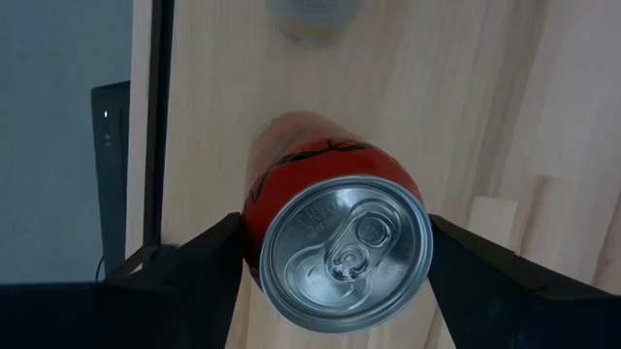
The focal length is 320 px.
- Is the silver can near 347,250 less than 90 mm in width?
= Yes
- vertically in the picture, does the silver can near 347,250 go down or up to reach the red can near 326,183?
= up
